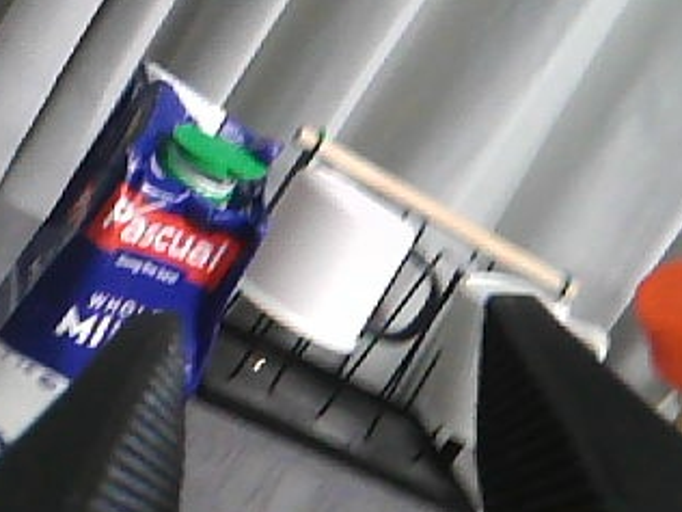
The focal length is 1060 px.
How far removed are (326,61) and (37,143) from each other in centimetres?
22.6

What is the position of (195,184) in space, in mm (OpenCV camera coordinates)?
(-48, -24, 351)

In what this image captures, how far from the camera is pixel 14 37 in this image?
29.30 inches

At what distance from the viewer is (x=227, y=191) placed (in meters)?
0.36

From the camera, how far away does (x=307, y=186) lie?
0.66 metres

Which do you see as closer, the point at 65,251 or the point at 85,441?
the point at 85,441

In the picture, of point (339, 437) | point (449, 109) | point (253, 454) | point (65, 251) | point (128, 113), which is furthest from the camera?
point (449, 109)

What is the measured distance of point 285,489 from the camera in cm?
65.3

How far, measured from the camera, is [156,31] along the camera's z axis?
0.79 metres

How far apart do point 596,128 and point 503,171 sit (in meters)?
0.08

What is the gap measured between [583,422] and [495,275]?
0.69 m

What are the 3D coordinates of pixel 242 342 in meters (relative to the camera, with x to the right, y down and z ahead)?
(-0.072, 0.063, 0.797)

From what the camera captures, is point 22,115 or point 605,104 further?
point 605,104

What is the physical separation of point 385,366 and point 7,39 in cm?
38.4

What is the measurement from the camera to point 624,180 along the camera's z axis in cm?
86.8

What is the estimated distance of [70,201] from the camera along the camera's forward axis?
381 mm

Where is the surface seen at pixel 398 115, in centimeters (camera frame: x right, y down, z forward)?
(4.7, -11.4, 85.4)

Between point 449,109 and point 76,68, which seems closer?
point 76,68

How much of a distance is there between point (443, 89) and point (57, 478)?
0.78 meters

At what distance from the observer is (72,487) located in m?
0.09

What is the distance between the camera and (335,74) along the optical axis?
2.668 ft

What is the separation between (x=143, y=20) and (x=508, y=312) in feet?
2.25

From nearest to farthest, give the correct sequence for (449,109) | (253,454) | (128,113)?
(128,113) < (253,454) < (449,109)
